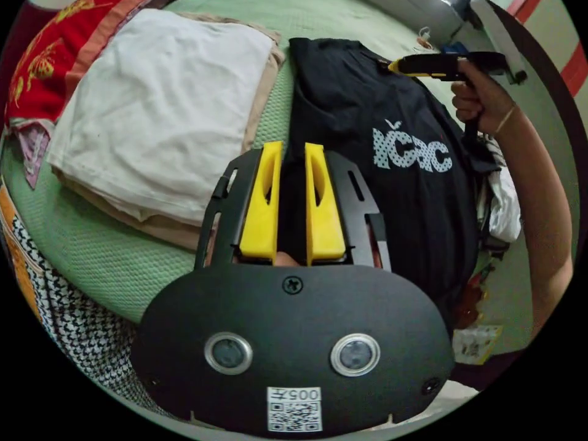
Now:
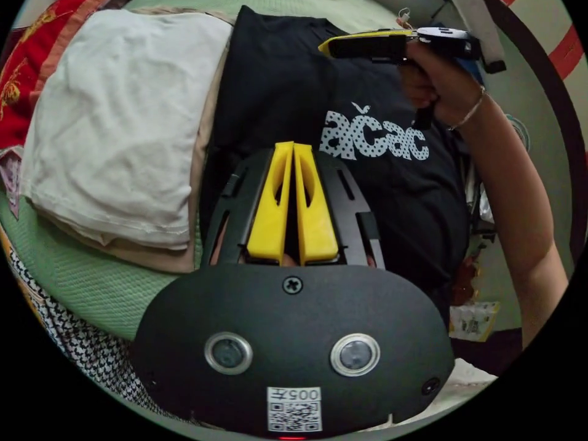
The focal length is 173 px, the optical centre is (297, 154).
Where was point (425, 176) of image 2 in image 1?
[443, 188]
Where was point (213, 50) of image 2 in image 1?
[259, 60]
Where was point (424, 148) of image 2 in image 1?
[447, 160]
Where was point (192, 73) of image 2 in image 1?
[242, 78]
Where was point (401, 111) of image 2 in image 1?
[425, 126]
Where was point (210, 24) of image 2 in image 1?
[253, 36]
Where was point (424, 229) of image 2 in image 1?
[441, 238]
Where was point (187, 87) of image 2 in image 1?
[238, 89]
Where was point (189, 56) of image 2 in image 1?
[239, 63]
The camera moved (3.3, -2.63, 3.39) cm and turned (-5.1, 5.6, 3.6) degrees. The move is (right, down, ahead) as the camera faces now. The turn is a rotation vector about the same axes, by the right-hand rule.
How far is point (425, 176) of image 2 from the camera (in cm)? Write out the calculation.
Match in image 1: (443, 188)
Lens distortion: too large to triangulate
Estimated depth ≈ 41.8 cm
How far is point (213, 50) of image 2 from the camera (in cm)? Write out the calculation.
Match in image 1: (259, 60)
Lens distortion: too large to triangulate
Estimated depth ≈ 26.6 cm
